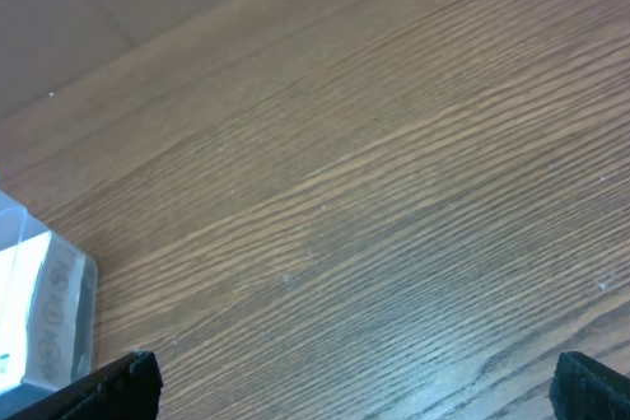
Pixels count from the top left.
<question>My fingers vs the container at [21, 283]: how far apart, left to right?</question>
<answer>About 21.1cm left.</answer>
<question>How far forward of the tool tip is the container at [21, 283], along the tool axis?</question>
<answer>Around 14.8cm to go.</answer>
